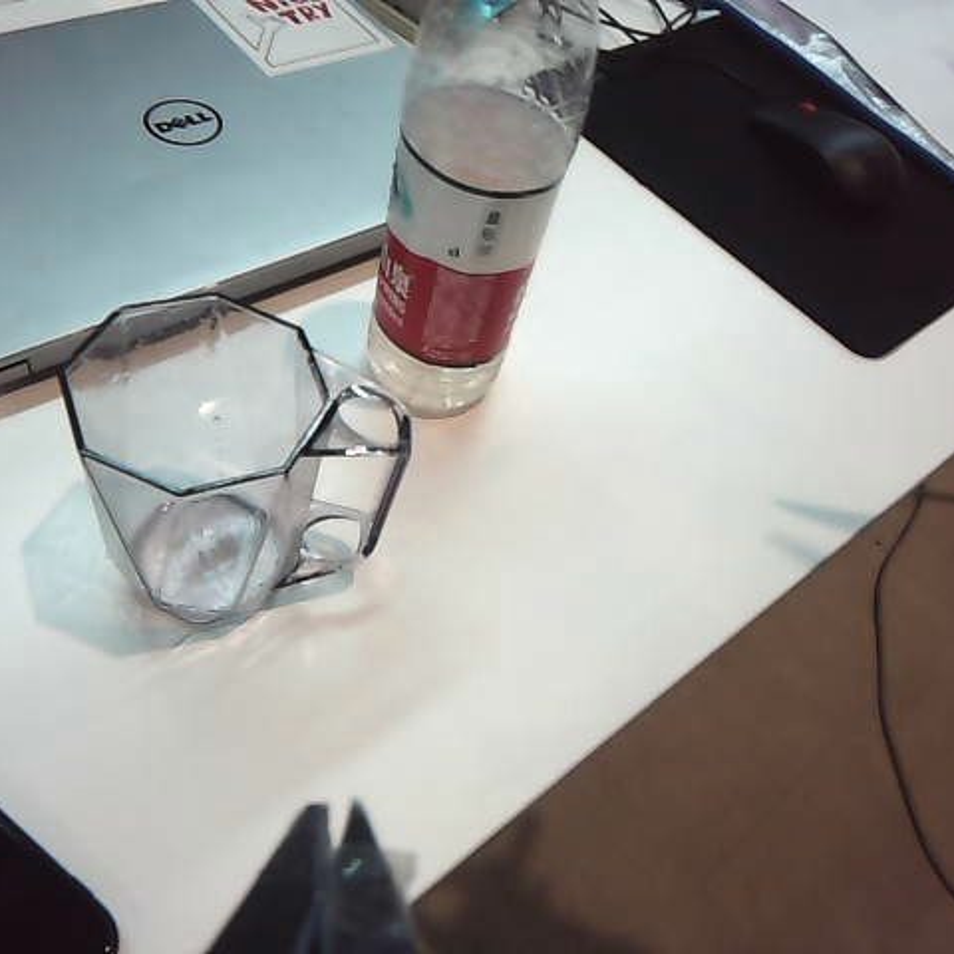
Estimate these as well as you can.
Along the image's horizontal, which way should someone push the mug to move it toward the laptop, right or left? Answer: left
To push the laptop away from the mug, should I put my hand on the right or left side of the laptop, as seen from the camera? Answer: right
